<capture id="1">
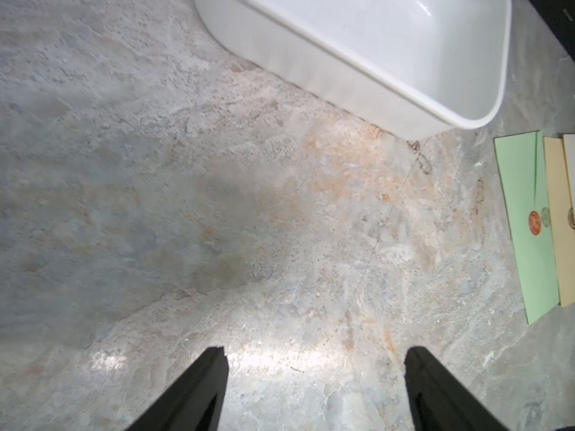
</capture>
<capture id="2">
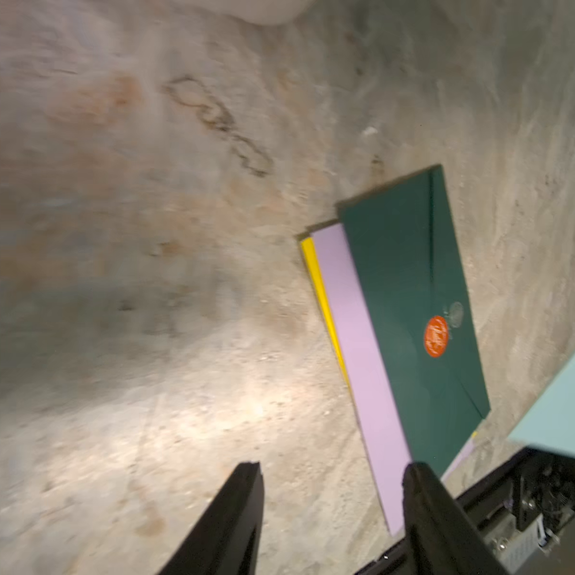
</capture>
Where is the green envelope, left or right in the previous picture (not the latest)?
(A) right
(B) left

A

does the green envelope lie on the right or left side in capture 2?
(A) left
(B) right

B

